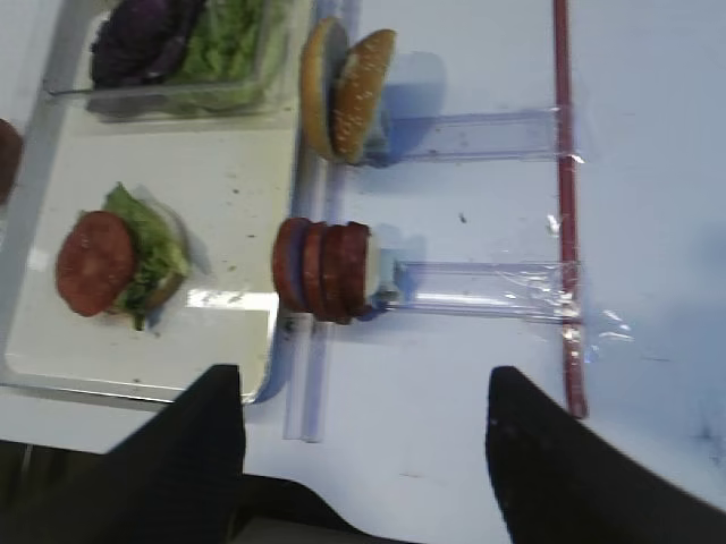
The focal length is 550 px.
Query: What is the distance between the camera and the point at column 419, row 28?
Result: 44.5 centimeters
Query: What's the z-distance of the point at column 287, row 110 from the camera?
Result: 45.1 centimeters
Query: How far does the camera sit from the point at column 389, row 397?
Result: 36.6 centimeters
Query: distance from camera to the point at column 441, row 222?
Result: 39.2 centimeters
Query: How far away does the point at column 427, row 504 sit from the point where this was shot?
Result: 34.2 centimeters
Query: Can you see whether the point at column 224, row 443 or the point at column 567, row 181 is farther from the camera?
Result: The point at column 567, row 181
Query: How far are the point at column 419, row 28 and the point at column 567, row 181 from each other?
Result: 17.5 centimeters
